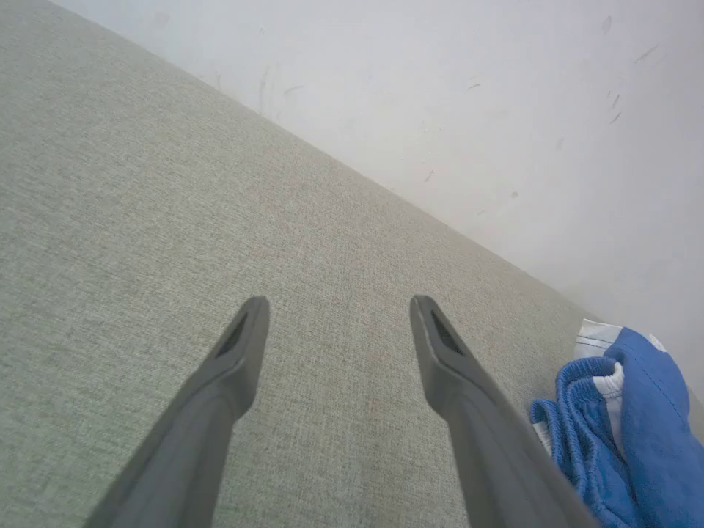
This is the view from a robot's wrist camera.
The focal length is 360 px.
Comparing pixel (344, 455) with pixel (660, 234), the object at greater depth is pixel (660, 234).
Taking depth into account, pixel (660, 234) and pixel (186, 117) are 27.0 inches apart.
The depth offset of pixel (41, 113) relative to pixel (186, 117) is -2.9 inches.
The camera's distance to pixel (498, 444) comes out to 2.4 inches.
